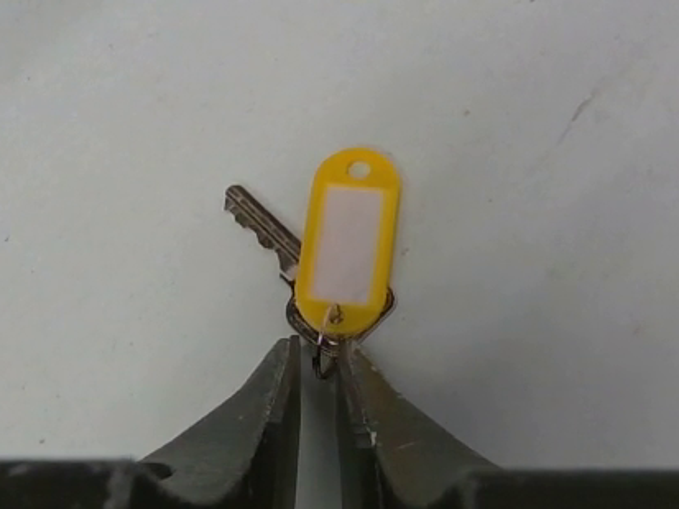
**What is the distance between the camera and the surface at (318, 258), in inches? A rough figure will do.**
6 in

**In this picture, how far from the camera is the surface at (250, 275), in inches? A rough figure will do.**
6 in

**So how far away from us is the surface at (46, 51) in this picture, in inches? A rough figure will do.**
8 in

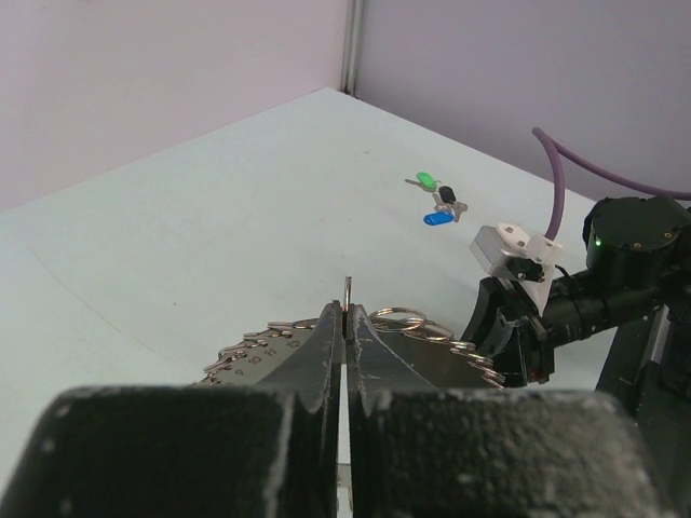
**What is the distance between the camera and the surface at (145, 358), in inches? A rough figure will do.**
16 in

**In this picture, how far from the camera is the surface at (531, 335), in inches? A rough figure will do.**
14 in

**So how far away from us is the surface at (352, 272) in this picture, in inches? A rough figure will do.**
21 in

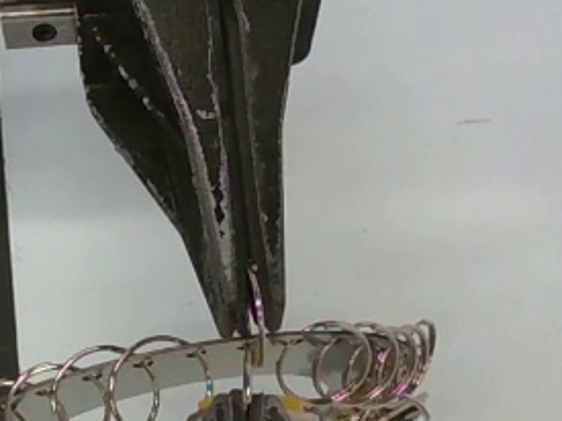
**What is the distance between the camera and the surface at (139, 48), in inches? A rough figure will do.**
7 in

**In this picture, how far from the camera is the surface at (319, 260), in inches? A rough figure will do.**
19 in

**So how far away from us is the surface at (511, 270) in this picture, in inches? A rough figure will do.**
20 in

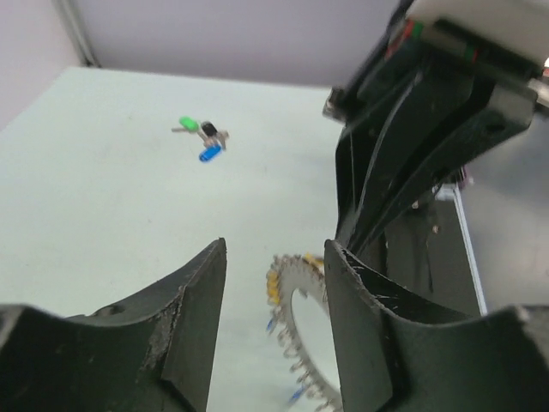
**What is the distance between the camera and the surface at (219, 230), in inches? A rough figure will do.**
20 in

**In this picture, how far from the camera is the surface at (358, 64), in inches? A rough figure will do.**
31 in

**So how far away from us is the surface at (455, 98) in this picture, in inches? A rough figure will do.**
5 in

